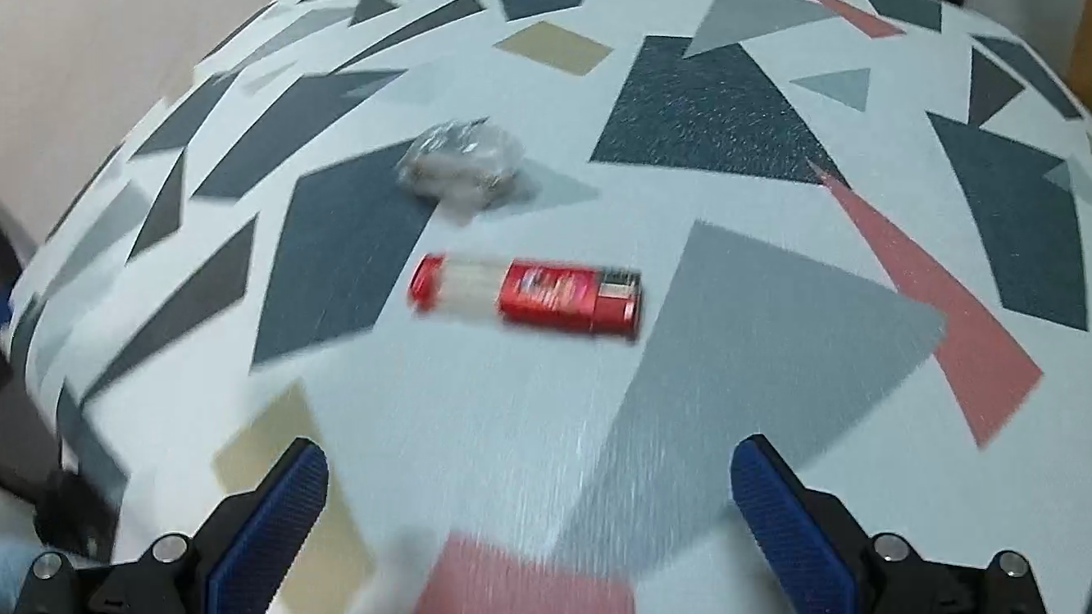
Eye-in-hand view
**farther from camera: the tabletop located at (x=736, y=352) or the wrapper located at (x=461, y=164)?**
the wrapper

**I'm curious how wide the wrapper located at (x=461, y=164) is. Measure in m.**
roughly 0.049 meters

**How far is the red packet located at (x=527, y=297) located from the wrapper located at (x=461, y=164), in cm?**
roughly 7.2 centimeters

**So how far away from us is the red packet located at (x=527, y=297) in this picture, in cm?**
roughly 17.1 centimeters

